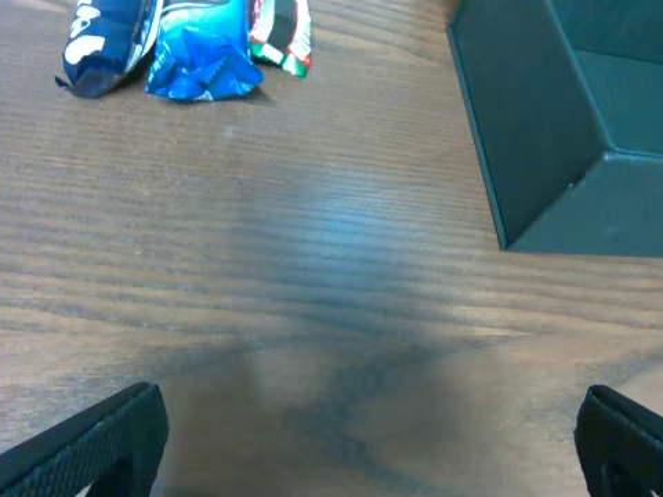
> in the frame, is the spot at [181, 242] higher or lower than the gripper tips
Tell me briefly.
The spot at [181, 242] is higher in the frame.
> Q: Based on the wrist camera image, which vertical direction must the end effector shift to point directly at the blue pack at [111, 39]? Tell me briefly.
Up in the wrist-cam view.
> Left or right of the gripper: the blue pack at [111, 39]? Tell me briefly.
Left, no doubt.
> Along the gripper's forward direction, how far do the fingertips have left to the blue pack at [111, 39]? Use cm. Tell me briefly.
15.5 centimeters more.
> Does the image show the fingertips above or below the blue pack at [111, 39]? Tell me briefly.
In the image, the fingertips are below the blue pack at [111, 39].
